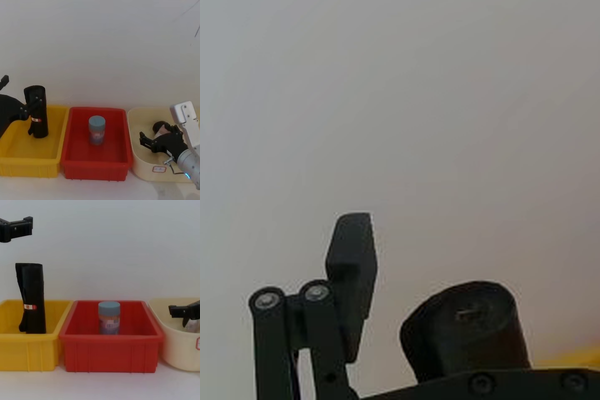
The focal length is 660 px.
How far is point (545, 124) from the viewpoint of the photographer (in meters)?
0.391

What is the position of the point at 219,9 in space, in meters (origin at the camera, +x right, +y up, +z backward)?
(-0.091, 0.097, -0.342)

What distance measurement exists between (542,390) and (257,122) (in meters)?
0.280

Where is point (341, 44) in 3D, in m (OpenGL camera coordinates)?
(-0.031, 0.084, -0.356)

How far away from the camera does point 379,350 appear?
42.0cm

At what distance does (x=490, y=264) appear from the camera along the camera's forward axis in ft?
1.364

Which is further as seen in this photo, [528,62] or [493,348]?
[528,62]

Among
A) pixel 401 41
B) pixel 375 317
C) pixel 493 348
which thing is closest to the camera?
pixel 493 348

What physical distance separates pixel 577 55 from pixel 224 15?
0.648 feet

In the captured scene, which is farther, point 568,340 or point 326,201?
point 568,340

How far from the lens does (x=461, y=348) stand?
304 millimetres

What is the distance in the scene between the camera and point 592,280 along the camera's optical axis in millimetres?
434

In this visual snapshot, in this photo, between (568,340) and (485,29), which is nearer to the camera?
(485,29)

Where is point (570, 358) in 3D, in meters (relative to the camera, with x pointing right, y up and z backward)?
(0.114, -0.105, -0.435)

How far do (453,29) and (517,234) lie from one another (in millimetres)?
135

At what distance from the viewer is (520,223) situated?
41.1cm

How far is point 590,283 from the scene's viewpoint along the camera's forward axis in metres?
0.434

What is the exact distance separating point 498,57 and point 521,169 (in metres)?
0.071

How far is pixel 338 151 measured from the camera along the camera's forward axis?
1.234ft

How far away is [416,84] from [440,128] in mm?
29

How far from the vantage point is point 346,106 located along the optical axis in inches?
14.50

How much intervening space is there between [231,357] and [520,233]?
7.38 inches

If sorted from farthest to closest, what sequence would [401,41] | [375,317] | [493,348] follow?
[375,317] > [401,41] > [493,348]
